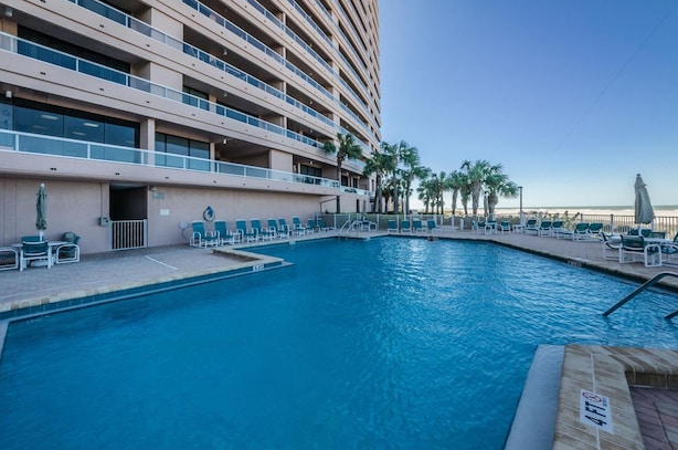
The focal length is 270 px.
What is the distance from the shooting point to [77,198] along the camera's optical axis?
33.1 ft

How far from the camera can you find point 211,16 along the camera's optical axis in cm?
1408

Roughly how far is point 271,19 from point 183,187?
12477 mm

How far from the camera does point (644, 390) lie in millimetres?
2536

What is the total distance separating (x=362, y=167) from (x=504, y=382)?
2807 cm

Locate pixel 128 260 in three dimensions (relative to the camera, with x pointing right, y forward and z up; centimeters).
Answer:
(-703, 886, -119)

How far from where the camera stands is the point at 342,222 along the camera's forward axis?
21837mm

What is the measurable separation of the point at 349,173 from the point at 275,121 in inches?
498

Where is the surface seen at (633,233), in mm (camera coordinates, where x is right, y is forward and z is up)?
(11194, 10446, -345)

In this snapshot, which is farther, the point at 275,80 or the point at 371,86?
the point at 371,86

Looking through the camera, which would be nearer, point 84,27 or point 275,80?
point 84,27

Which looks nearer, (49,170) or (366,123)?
(49,170)

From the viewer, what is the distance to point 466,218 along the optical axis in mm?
21950

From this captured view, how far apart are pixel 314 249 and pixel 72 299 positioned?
9141 millimetres

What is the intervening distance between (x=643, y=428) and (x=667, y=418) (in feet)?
1.01

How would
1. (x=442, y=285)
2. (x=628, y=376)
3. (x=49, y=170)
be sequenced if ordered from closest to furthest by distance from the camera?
1. (x=628, y=376)
2. (x=442, y=285)
3. (x=49, y=170)

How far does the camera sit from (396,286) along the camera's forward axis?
698 cm

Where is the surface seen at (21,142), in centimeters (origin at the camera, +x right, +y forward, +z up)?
(-984, 817, 256)

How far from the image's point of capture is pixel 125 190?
1384 centimetres

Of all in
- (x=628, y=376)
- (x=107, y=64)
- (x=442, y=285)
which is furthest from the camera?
(x=107, y=64)

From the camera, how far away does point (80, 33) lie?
32.3 ft

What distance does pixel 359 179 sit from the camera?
34880 mm

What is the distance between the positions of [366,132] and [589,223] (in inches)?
903
